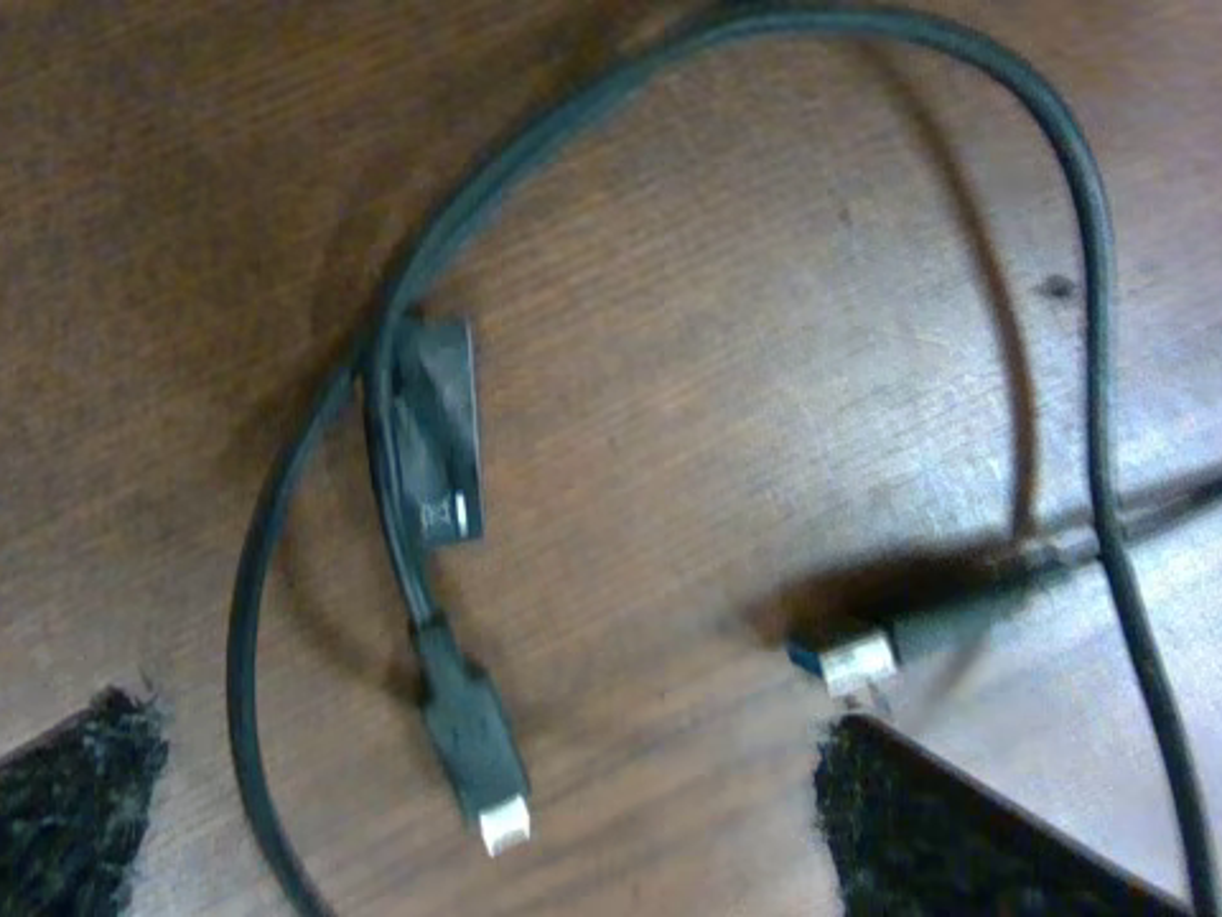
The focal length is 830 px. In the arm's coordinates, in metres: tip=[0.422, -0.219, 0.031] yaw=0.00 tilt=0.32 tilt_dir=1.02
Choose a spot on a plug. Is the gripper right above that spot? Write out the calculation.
Plug: pixel (464, 717)
Spot straight below the gripper: (458, 632)
Gap right in the image ≈ 0.001 m
Gap up in the image ≈ -0.014 m
Image right, in the arm's axes = (cos(yaw), sin(yaw)) = (cos(0.00), sin(0.00)) = (1.000, 0.000)
Image up, in the arm's axes = (-sin(yaw), cos(yaw)) = (0.000, 1.000)
Move = gap right * image right + gap up * image up = 0.001 * (1.000, 0.000) + (-0.014) * (0.000, 1.000) = (0.001, -0.014) m
Goal = tip + move = (0.422, -0.219) + (0.001, -0.014) = (0.423, -0.233) m
Length of the move = sqrt(0.001^2 + (-0.014)^2) = 0.014 m
Lined up (within 0.02 m)? 0.014 < 0.02, so yes
